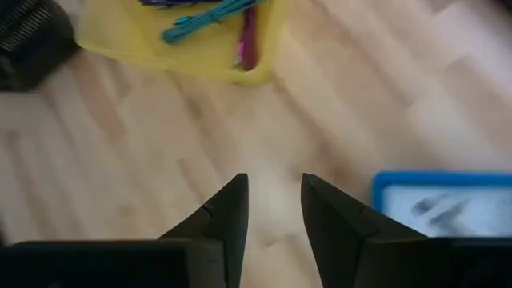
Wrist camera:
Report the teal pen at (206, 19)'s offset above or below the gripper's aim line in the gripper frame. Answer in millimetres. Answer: up: 89
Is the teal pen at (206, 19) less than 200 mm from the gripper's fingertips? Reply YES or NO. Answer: NO
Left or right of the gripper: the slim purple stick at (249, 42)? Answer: left
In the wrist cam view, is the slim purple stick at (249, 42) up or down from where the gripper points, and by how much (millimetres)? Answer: up: 61
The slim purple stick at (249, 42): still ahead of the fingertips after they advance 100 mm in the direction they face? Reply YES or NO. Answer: YES
